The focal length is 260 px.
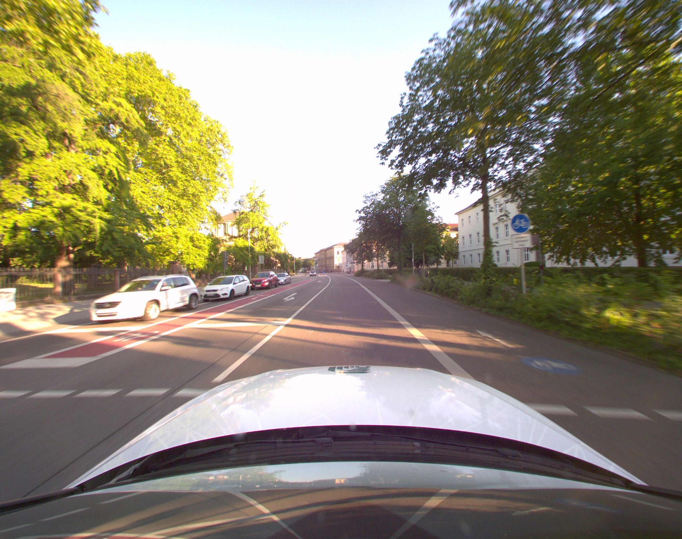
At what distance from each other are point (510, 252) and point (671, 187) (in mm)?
33446

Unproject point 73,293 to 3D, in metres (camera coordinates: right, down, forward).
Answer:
(-19.04, 1.69, 18.81)

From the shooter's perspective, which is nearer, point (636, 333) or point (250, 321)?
point (636, 333)

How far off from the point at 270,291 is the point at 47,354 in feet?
50.2

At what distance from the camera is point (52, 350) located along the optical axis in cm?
608

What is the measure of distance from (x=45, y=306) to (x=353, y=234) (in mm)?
48433

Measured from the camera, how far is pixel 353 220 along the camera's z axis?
84.2 feet

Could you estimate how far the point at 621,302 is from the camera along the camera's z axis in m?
5.78

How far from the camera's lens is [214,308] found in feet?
39.7

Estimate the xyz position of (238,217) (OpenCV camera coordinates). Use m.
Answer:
(-21.22, -10.69, 54.05)

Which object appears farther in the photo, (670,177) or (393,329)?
(670,177)

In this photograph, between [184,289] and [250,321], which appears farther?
[184,289]

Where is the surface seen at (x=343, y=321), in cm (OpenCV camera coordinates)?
(9, 151, 763)

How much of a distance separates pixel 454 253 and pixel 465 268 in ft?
167

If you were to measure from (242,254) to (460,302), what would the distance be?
37.3m

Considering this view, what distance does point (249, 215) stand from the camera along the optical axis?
53.4 meters

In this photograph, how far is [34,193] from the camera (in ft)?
54.8

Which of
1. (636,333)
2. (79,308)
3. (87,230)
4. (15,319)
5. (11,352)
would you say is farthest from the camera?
(87,230)

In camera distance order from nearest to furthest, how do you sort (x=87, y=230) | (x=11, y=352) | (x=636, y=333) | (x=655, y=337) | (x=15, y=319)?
1. (x=655, y=337)
2. (x=636, y=333)
3. (x=11, y=352)
4. (x=15, y=319)
5. (x=87, y=230)

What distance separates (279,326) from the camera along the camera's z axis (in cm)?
710

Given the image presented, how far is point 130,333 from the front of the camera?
24.6 ft

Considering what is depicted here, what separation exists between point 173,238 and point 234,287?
15.3 metres

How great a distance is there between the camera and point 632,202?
13081 mm
